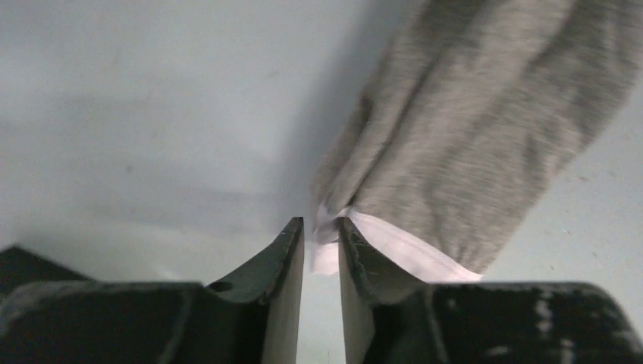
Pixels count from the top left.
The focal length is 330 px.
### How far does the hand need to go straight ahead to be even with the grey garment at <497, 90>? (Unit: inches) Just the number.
1.0

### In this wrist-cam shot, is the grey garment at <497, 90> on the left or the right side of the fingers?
right

